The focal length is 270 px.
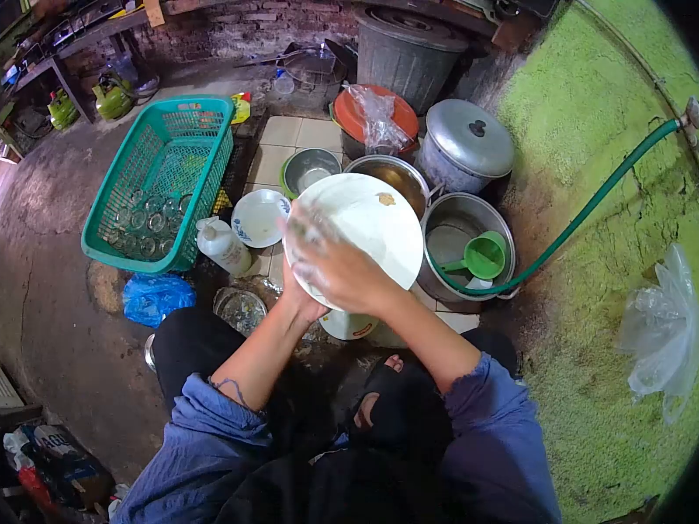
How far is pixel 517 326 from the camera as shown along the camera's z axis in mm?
716

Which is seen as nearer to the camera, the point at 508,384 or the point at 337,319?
the point at 508,384

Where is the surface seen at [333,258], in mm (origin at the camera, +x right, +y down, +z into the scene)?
(-21, -5, 343)

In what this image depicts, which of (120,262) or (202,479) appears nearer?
(202,479)

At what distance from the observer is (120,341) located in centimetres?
64.1

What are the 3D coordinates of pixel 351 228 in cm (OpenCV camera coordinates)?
(0.4, -5.1, 41.6)

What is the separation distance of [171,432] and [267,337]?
0.609 ft

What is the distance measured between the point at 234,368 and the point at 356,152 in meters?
0.864

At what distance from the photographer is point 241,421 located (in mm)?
275

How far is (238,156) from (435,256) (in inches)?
31.21

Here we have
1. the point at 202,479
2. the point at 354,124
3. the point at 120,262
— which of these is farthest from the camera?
the point at 354,124

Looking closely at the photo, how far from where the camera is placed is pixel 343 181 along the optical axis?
38.6cm

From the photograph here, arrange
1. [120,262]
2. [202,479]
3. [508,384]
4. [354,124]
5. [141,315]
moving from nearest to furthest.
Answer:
[202,479], [508,384], [120,262], [141,315], [354,124]

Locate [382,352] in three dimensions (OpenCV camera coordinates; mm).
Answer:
(107, 282, 810)

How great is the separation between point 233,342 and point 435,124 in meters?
0.775

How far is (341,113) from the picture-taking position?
2.701ft

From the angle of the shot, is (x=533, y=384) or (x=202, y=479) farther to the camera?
(x=533, y=384)

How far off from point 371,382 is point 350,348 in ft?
0.481

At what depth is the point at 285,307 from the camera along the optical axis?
354 millimetres

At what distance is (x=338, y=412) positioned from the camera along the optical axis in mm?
664

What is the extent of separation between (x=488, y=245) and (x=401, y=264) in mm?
643

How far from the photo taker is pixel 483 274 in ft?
2.664

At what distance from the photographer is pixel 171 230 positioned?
0.651 m
